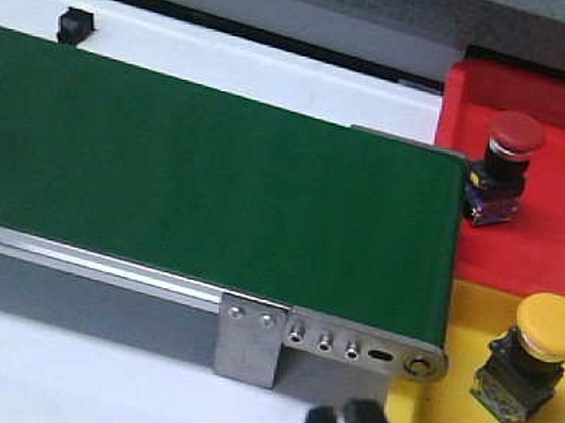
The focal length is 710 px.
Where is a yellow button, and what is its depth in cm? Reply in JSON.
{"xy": [552, 322], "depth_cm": 35.5}
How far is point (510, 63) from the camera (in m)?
0.588
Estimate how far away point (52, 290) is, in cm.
40.8
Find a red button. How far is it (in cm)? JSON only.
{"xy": [516, 131], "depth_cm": 46.2}
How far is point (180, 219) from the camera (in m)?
0.365
